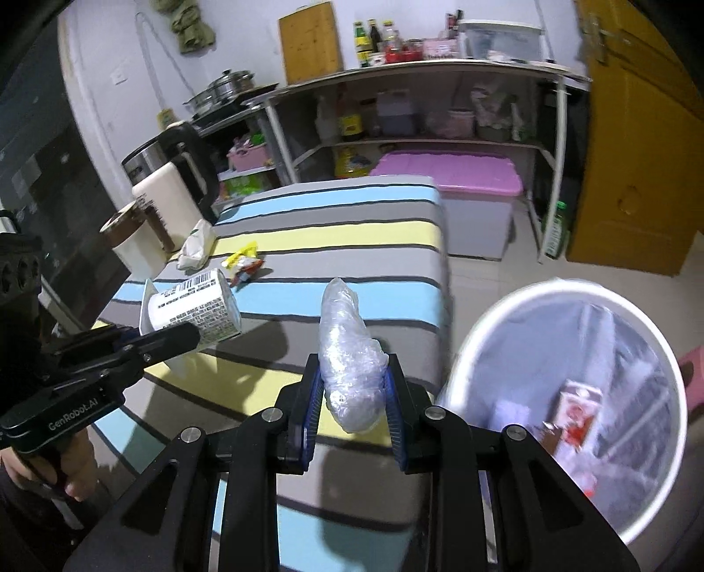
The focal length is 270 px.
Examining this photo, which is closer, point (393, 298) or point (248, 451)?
point (248, 451)

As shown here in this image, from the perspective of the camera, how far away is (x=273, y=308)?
0.27m

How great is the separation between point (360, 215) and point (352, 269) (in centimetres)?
10.8

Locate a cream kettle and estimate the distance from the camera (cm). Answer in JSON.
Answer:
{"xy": [176, 198], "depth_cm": 39.1}

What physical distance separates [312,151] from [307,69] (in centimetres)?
44.5

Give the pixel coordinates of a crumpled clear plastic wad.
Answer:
(348,361)

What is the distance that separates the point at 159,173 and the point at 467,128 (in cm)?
105.2

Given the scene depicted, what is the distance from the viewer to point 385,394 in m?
0.10

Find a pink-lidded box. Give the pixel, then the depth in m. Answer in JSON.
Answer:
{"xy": [467, 181], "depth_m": 0.755}

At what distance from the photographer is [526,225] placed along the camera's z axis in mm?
1028

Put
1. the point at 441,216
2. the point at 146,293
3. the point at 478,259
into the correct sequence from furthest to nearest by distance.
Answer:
the point at 478,259 > the point at 441,216 > the point at 146,293

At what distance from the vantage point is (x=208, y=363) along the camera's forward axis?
0.767ft

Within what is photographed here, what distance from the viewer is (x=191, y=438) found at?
62mm

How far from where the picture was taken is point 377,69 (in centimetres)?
60.5

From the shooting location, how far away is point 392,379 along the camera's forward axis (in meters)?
0.10

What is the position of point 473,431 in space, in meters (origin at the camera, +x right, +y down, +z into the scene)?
(0.039, 0.043, 0.071)

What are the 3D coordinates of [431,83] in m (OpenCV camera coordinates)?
(0.358, -0.926, 0.875)

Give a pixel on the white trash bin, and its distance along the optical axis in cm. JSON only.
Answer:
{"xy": [484, 335], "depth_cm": 18.7}

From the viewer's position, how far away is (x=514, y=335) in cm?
21.2

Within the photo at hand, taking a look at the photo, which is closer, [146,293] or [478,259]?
[146,293]

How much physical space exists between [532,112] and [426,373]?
3.972 feet
